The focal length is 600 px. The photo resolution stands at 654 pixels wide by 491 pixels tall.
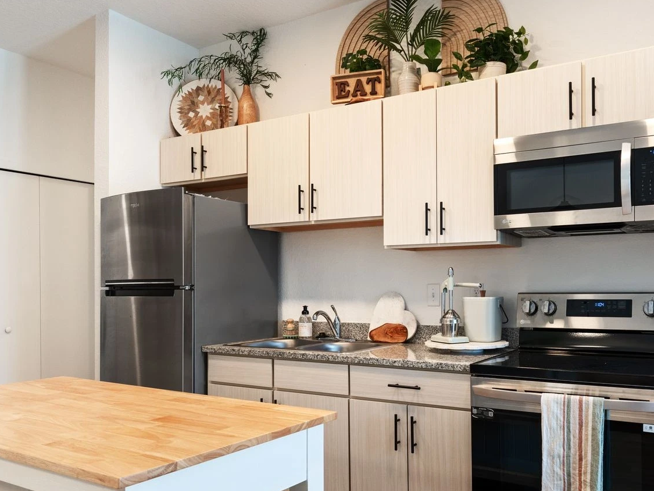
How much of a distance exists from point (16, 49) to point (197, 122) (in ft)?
4.99

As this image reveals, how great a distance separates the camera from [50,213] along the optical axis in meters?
4.82

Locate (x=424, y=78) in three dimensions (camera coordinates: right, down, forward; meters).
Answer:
(0.49, -0.82, 2.99)

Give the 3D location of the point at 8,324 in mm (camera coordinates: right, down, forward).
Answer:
(-2177, 566, 4465)

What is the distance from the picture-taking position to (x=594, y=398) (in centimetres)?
196

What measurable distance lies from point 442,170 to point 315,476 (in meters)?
1.67

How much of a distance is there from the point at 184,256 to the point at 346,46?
1.50m

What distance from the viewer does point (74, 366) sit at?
4.83 m

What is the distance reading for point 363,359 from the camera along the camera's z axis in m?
2.66

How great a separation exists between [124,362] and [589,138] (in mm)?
2695

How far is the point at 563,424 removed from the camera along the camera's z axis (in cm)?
199

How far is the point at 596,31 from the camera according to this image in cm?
272

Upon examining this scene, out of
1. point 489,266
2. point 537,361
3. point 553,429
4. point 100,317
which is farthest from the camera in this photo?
point 100,317

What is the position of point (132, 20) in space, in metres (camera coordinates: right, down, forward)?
(-1.15, -1.36, 3.95)

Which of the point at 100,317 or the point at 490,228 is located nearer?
the point at 490,228

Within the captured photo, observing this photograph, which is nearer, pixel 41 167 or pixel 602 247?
pixel 602 247

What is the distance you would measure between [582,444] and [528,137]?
1.25 meters

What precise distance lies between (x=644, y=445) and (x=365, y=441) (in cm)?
120

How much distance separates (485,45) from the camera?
2.77 meters

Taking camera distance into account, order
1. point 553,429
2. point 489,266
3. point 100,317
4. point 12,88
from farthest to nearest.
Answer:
1. point 12,88
2. point 100,317
3. point 489,266
4. point 553,429

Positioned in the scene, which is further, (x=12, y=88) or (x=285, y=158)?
(x=12, y=88)

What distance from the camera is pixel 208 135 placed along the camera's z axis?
12.5 ft

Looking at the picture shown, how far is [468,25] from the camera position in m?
3.11
